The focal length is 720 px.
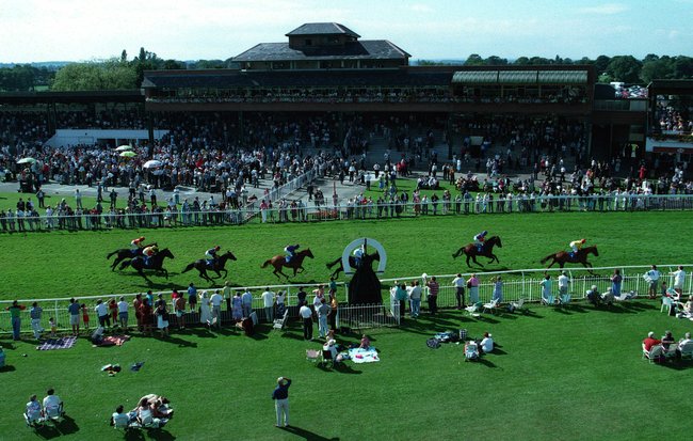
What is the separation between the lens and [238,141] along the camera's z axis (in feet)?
184

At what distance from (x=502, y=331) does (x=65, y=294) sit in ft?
48.4

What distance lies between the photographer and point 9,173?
1928 inches

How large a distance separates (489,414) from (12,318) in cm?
1386

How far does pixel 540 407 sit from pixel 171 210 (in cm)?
2392

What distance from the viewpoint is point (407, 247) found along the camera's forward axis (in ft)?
97.8

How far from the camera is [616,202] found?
35344mm

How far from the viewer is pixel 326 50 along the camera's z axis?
194 feet

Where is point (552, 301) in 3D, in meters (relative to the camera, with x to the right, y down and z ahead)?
(6.50, 2.55, 22.75)

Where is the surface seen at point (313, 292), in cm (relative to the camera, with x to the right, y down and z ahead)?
(-103, 226, 2283)

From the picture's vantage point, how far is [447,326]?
2116 cm

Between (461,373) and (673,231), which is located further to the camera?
(673,231)

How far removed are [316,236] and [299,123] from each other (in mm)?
27473

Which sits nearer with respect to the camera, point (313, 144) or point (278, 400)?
point (278, 400)

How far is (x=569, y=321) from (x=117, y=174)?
1304 inches

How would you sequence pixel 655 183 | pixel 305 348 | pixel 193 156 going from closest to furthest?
pixel 305 348
pixel 655 183
pixel 193 156

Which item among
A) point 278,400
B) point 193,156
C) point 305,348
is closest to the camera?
point 278,400

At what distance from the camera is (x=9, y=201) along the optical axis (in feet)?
138

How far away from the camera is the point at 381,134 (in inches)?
2172

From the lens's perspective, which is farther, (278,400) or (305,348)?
(305,348)

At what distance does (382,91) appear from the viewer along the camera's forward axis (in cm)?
5434

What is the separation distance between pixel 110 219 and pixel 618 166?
3029cm

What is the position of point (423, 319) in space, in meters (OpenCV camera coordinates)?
(2.34, 3.00, 21.83)
